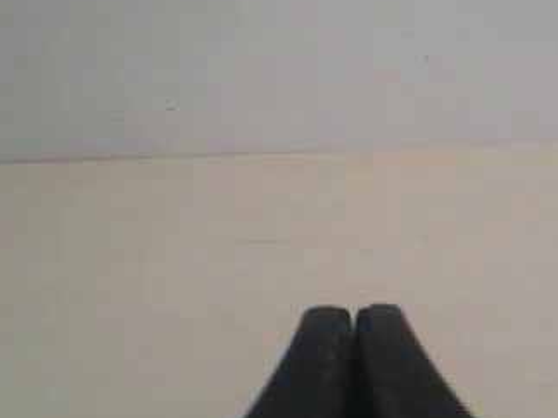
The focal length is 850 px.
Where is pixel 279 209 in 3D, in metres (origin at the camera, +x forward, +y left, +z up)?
(0.629, 0.000, -0.001)

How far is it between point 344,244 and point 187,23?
0.221 meters

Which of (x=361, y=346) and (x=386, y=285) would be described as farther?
(x=386, y=285)

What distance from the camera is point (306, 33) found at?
0.663 meters

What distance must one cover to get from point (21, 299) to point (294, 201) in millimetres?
200

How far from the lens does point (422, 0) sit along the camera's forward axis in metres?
0.644

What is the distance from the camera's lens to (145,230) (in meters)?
0.616

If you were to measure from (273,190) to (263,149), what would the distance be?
7.0 centimetres

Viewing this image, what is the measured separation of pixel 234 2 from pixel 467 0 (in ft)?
0.595

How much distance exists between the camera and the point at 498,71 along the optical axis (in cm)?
67.1

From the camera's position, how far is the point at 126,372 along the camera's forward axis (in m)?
0.486

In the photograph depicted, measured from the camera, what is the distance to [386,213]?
61.5 cm

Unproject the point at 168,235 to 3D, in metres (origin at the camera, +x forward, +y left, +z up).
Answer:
(0.608, 0.077, -0.018)

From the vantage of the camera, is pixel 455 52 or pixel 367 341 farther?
pixel 455 52

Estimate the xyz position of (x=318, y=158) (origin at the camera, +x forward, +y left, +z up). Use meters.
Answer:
(0.698, -0.033, 0.042)

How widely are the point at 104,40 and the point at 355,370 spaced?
2.006 feet

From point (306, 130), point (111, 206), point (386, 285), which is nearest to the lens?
point (386, 285)

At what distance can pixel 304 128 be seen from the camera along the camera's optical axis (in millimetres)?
704

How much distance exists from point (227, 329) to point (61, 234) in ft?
0.561

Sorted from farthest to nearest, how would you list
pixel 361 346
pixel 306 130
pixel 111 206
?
pixel 306 130 → pixel 111 206 → pixel 361 346

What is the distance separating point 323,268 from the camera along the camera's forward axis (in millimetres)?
559

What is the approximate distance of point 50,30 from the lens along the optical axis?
0.671 meters

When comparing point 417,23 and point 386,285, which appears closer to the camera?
point 386,285
